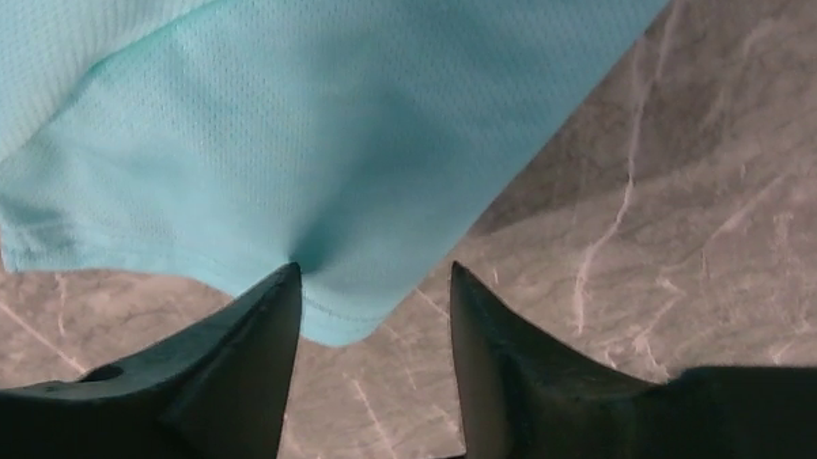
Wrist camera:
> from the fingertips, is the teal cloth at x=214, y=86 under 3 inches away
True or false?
true
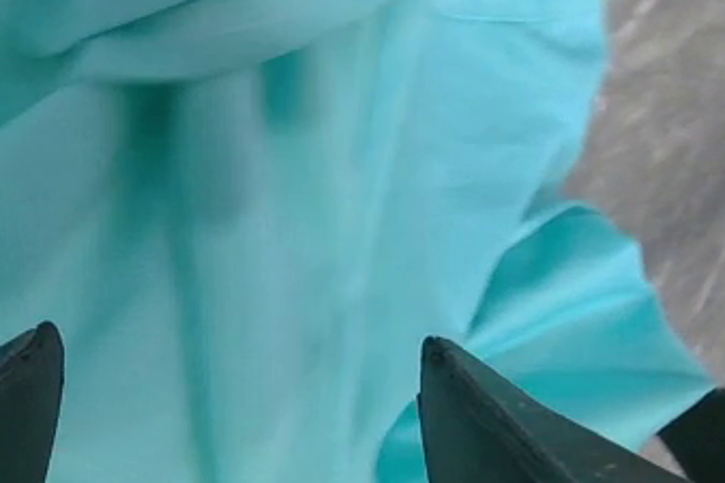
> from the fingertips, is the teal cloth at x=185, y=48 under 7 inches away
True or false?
true
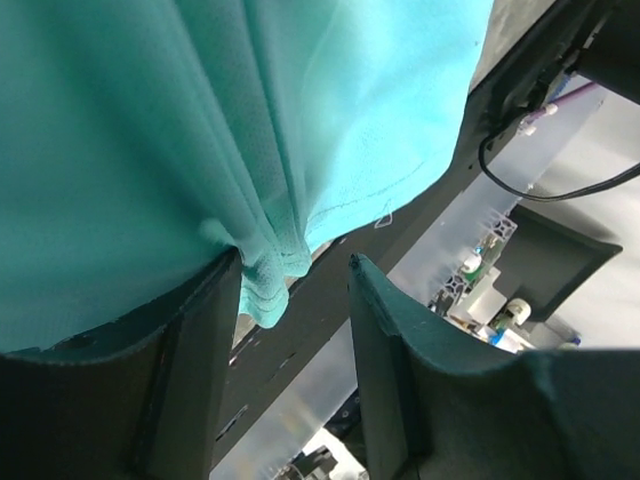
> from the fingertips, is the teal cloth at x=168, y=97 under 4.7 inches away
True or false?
true
